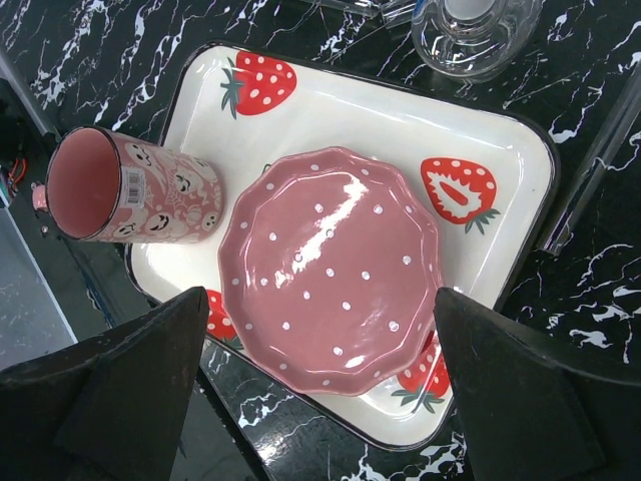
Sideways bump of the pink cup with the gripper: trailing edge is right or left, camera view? right
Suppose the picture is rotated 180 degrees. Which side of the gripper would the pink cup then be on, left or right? right
